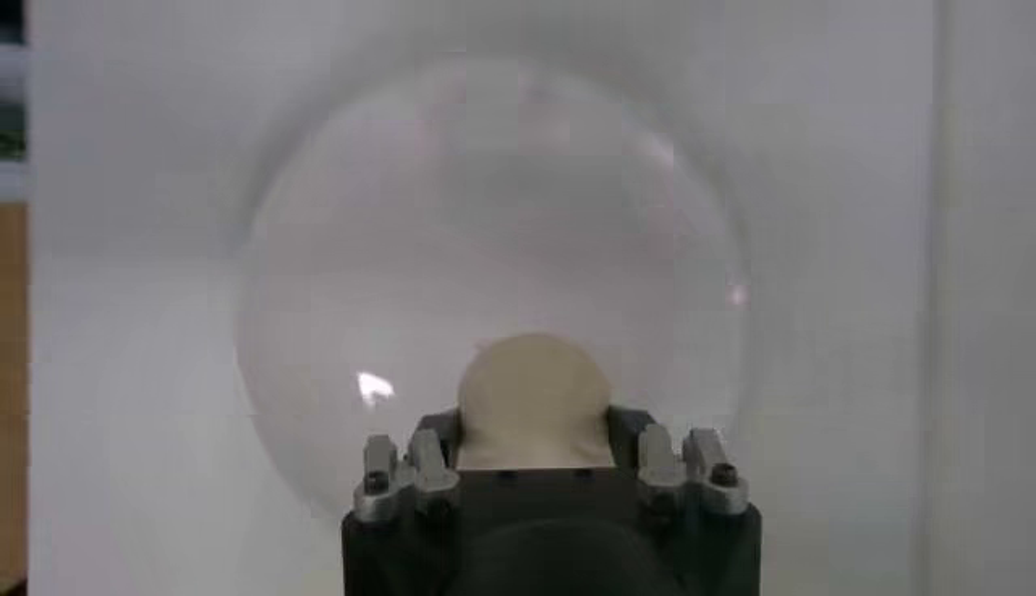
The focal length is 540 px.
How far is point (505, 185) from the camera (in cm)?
34.1
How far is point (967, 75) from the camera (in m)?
0.37
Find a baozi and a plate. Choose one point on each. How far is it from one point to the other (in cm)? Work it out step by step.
Baozi: pixel (534, 404), depth ≈ 22.5 cm
Plate: pixel (326, 292), depth ≈ 33.1 cm
Offset across the image ≈ 13.6 cm
Depth offset = 33.1 - 22.5 = 10.6 cm
Distance = sqrt(offset across the image^2 + depth offset^2) = sqrt(13.6^2 + 10.6^2) = 17.2 cm
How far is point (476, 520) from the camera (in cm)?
14.4
